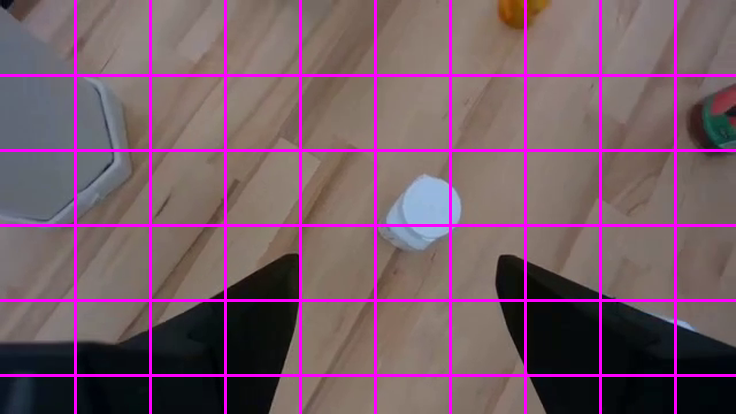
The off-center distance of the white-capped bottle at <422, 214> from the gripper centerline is 2.3 cm right.
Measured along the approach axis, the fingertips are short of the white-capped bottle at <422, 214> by 12.8 cm.
